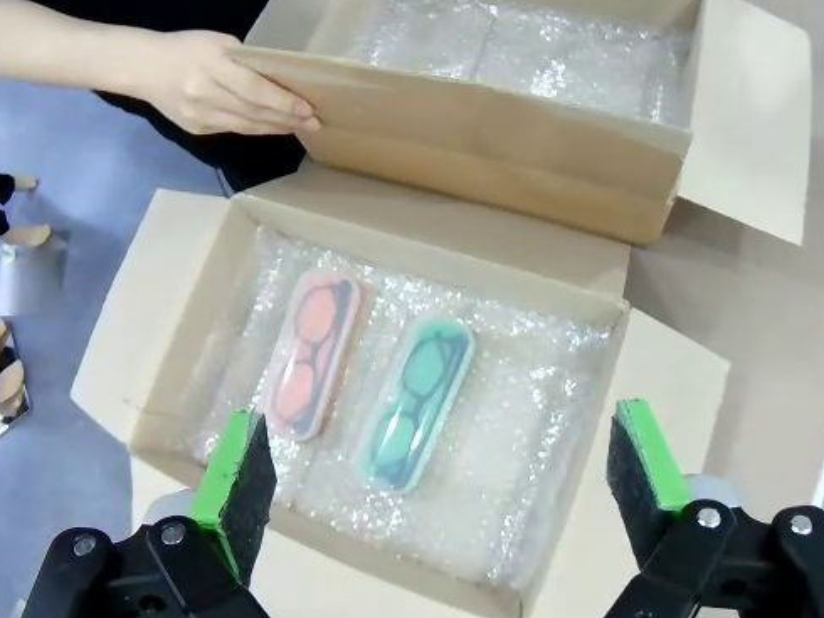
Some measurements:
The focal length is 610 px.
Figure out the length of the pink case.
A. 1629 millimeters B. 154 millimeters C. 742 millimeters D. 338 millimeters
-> B. 154 millimeters
